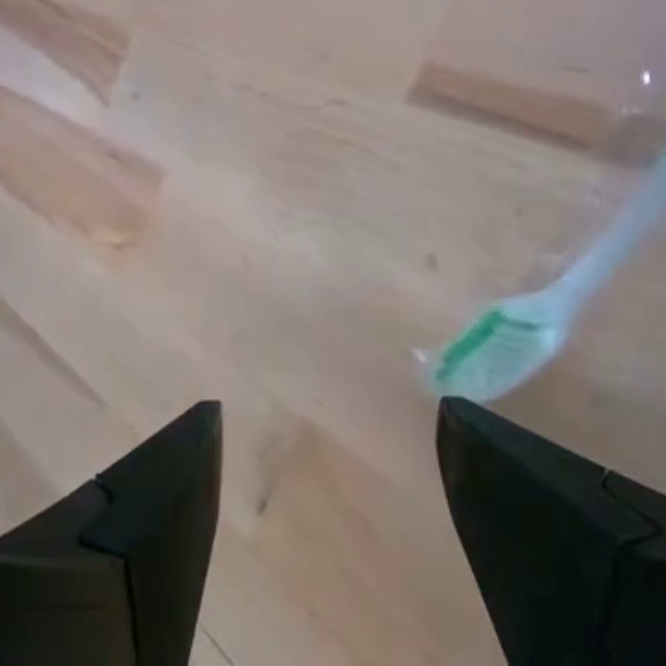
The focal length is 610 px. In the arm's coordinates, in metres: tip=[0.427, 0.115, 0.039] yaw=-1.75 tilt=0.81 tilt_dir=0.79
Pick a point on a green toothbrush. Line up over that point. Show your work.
Green toothbrush: at (511, 343)
Going straight down, the gripper lands at: (450, 416)
Error right in the picture ≈ 0.014 m
Error up in the picture ≈ 0.017 m
Picture right, in the arm's axes = (cos(yaw), sin(yaw)) = (cos(-1.75), sin(-1.75)) = (-0.178, -0.984)
Picture up, in the arm's axes = (-sin(yaw), cos(yaw)) = (0.984, -0.178)
Move = error right × picture right + error up × picture up = 0.014 × (-0.178, -0.984) + 0.017 × (0.984, -0.178) = (0.014, -0.017) m
Target = tip + move = (0.427, 0.115) + (0.014, -0.017) = (0.441, 0.098) m
Distance to move = √(0.014² + (-0.017)²) = 0.022 m
Lined up before the move (within 0.02 m)? 0.022 ≥ 0.02, so no
